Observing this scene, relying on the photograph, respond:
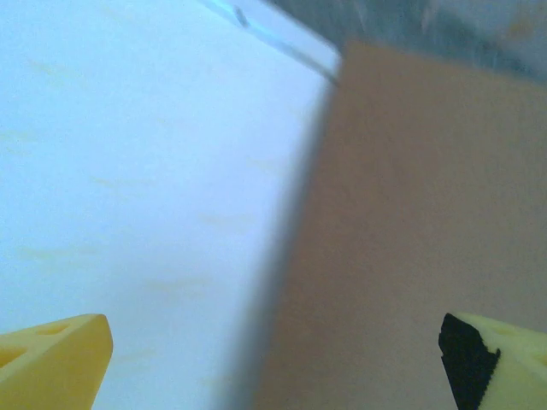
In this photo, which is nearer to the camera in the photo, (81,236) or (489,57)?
(81,236)

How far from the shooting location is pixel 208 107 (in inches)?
8.30

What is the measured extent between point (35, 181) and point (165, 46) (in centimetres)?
10.6

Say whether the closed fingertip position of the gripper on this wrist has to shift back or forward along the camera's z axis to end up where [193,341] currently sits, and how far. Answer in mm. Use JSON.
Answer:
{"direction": "forward", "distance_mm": 104}

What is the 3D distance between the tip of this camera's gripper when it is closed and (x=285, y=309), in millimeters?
129

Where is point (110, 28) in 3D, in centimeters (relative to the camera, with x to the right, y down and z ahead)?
(-9.0, -10.1, 18.9)

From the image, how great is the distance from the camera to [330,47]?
9.22 inches

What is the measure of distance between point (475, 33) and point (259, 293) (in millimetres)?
336

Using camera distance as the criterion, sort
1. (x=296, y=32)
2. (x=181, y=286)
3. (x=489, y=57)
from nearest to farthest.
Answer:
1. (x=181, y=286)
2. (x=296, y=32)
3. (x=489, y=57)

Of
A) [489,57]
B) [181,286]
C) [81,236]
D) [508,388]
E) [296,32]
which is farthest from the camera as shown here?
[489,57]

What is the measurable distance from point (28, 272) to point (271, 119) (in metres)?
0.165

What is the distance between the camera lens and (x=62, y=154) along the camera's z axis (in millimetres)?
175

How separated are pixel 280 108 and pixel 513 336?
0.192 m

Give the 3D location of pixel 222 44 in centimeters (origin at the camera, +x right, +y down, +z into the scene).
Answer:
(-3.0, -10.5, 21.8)

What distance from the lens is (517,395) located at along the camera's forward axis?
6.5 centimetres

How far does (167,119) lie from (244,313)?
129 mm

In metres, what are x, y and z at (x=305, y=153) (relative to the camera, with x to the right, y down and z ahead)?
(0.026, -0.037, 0.240)

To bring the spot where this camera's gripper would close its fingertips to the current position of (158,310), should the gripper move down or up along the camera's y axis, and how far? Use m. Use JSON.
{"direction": "down", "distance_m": 0.025}

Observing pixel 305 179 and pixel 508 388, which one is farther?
pixel 305 179

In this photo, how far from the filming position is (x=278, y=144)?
0.230 metres

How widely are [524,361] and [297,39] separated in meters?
0.212

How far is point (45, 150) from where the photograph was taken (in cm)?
17.2

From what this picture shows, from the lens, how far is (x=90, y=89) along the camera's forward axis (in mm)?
183

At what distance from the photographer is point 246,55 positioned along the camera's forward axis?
22.5cm

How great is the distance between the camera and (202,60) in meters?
0.211

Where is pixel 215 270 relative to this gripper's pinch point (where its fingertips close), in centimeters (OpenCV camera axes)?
(-3.4, 0.5, 11.3)
